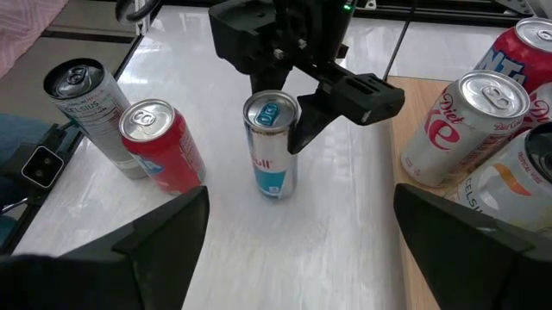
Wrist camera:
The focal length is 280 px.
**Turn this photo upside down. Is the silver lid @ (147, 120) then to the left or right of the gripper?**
right

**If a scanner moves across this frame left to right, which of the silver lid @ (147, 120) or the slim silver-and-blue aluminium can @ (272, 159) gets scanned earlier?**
the silver lid

